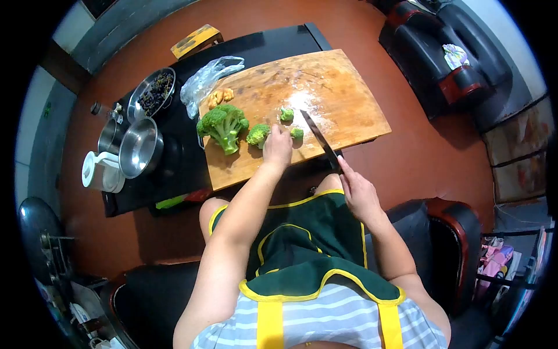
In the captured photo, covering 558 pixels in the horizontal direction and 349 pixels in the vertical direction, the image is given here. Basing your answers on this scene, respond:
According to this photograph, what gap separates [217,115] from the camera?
1.255 feet

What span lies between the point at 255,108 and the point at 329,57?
1.125 ft

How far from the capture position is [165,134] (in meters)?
0.57

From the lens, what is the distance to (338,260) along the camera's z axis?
10.15 inches

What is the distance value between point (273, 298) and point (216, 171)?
1.275ft

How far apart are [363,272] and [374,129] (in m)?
0.41

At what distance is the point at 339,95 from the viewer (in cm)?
51.4

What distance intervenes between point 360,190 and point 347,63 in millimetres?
499

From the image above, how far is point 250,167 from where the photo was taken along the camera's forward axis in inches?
19.04

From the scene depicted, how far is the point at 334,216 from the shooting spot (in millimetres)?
471

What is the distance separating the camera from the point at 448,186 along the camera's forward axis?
3.348 ft

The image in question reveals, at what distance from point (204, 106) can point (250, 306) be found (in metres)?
0.58

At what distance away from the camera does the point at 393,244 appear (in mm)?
297

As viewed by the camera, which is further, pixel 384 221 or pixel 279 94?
pixel 279 94

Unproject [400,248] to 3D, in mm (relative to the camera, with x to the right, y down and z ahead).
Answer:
(234, 151, 294)

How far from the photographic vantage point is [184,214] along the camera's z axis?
962 mm

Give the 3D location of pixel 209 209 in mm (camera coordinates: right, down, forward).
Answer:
(-227, 98, 481)

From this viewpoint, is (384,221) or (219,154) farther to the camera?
(219,154)

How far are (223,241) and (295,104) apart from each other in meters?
0.42

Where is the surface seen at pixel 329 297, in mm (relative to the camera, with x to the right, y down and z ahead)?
(58, 168, 199)

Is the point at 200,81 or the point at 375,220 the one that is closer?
the point at 375,220
